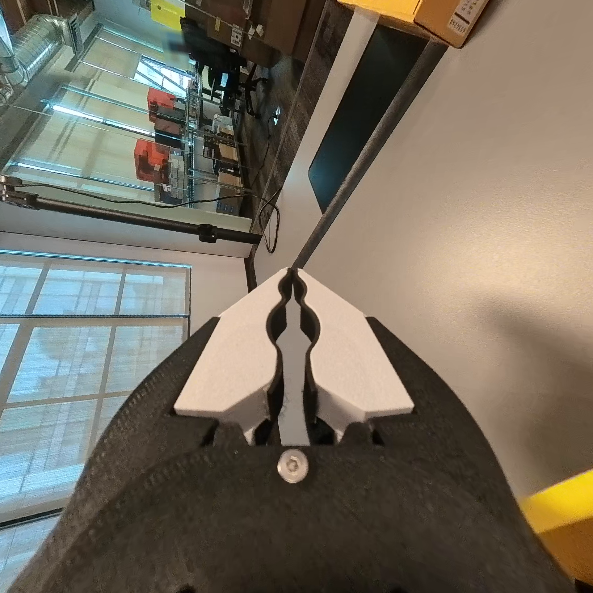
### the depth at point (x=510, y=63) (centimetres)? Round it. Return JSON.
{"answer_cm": 14}

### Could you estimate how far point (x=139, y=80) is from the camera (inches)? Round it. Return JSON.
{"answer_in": 189}

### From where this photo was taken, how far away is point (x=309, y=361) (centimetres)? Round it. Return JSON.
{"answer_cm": 8}

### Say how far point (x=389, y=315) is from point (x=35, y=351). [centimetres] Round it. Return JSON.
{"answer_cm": 311}

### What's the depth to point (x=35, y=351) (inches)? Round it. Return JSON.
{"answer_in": 86}

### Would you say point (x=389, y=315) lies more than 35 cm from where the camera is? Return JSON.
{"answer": false}

